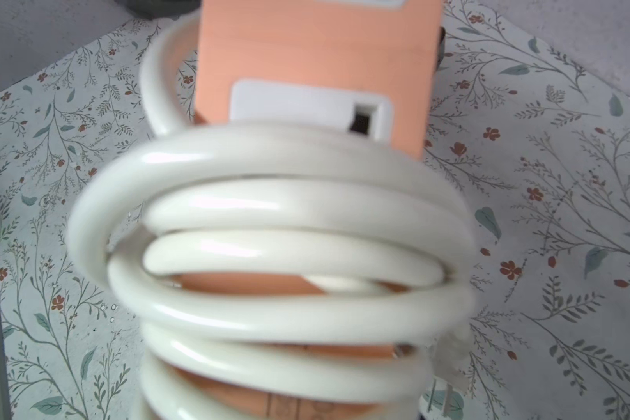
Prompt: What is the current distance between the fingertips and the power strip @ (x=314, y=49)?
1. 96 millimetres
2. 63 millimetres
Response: 1. 96 millimetres

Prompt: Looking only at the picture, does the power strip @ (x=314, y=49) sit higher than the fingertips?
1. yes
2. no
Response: 1. yes

